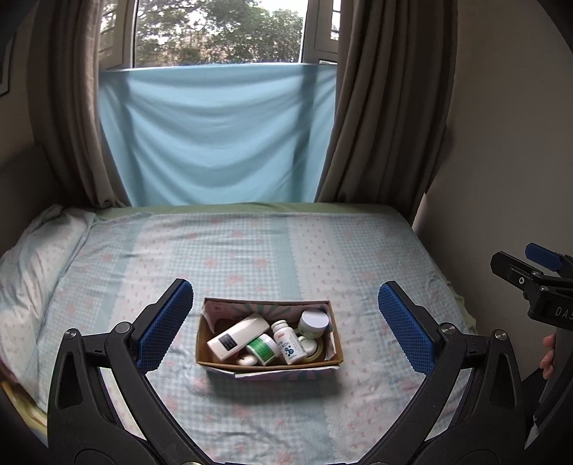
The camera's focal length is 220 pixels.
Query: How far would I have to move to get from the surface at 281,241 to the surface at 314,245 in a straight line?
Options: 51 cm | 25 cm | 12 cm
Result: 12 cm
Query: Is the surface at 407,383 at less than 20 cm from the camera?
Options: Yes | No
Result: No
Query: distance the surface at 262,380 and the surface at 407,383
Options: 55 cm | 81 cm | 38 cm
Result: 38 cm
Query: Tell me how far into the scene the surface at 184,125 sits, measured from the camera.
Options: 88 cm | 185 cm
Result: 88 cm
